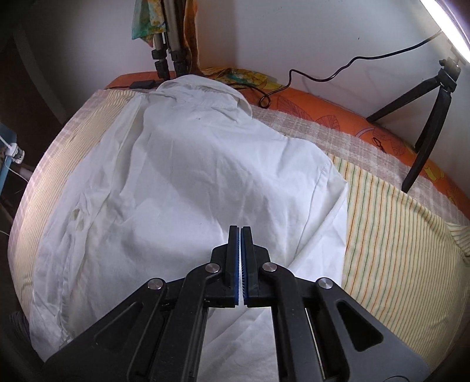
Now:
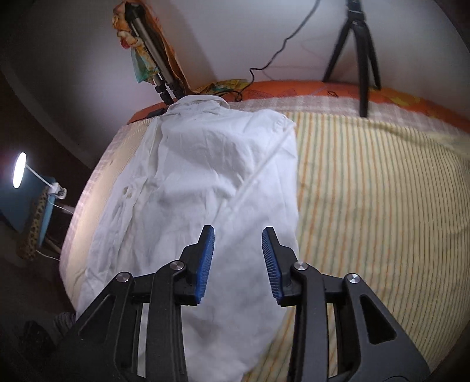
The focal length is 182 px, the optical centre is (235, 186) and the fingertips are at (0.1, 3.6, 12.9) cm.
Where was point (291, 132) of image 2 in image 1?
[345, 200]
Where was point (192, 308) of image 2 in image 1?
out of view
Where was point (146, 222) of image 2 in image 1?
[104, 267]
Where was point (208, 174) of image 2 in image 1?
[208, 227]
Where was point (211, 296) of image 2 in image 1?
out of view
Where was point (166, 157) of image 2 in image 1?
[142, 169]
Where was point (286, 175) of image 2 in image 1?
[332, 271]
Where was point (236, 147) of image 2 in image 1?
[269, 207]
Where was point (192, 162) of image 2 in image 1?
[183, 196]
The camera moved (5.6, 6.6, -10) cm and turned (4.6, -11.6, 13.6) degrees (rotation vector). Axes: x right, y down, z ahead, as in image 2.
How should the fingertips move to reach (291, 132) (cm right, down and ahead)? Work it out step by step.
Match in image 1: (345, 200)
Lens distortion: significant, but it mostly cancels in the depth
With the camera's turn undone = (345, 200) rotated by (-4.6, 11.6, -13.6) degrees = (406, 183)
Disparity in x = 406 − 291 = 115 px
Pixels from centre = 406 − 235 = 171 px
Depth = (focal length × move right − pixels from centre × move ahead) / disparity = (182 × 5.6 − 171 × (-10)) / 115 = (1019.2 − (-1710)) / 115 = 2729.2 / 115 = 23.7 cm
Right of the camera ≈ 7.8 cm
Down from the camera ≈ -7.6 cm
From the fingertips = (right, down, depth) − fingertips = (7.8, -7.6, 23.7) − (0.1, 3.6, 12.9) = (7.7, -11.2, 10.8) cm
If I closed now, would that point be between the fingertips? no
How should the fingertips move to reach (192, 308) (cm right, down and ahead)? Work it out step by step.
Match in image 1: out of view, so can't triangulate
Depth by eye ≈ 15.3 cm
Right of the camera ≈ -4.4 cm
Down from the camera ≈ 12.5 cm
From the fingertips = (right, down, depth) − fingertips = (-4.4, 12.5, 15.3) − (0.1, 3.6, 12.9) = (-4.5, 8.9, 2.4) cm
If I closed now, would that point be between the fingertips? no
